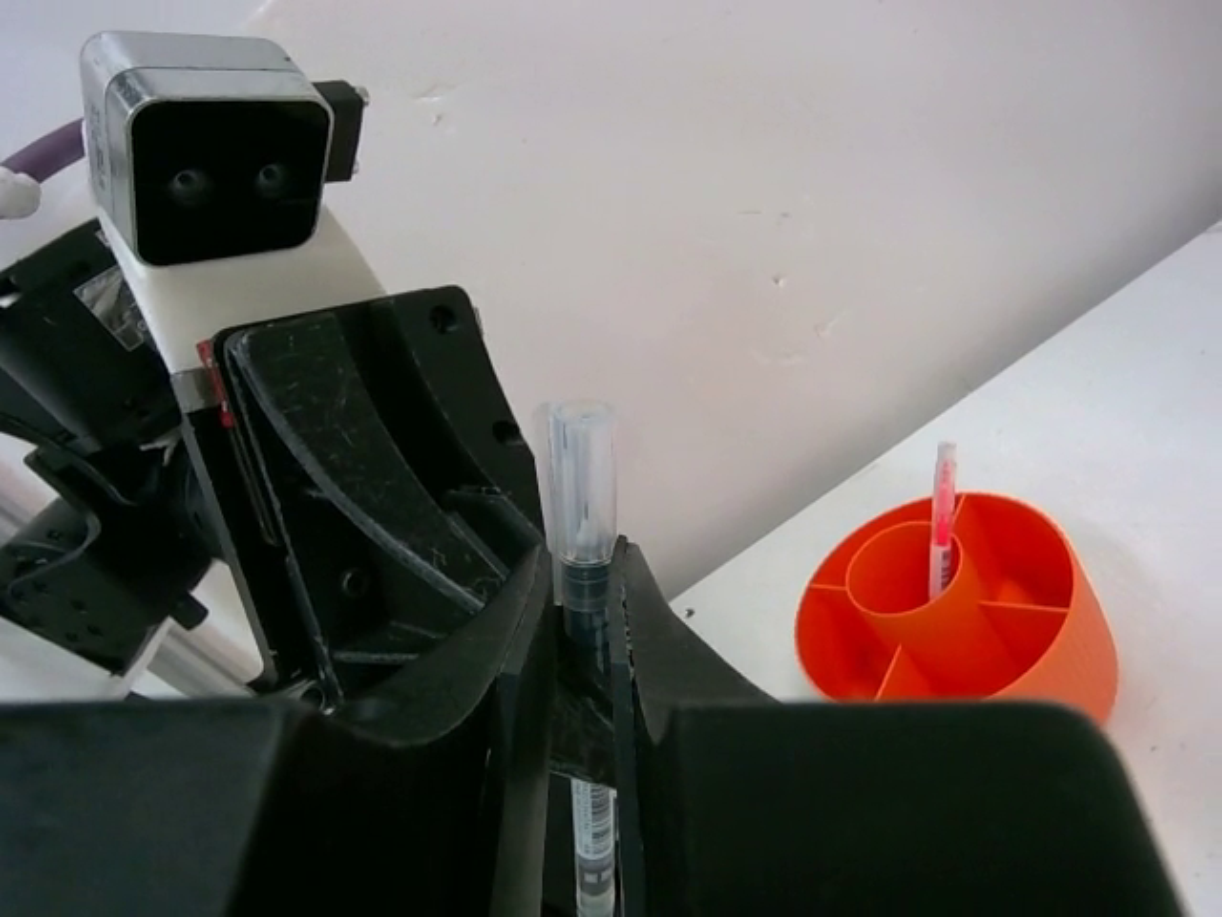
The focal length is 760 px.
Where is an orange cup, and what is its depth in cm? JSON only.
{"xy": [1016, 629], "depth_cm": 35.8}
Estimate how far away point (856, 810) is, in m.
0.030
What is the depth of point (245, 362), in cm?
15.5
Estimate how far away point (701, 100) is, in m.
0.553
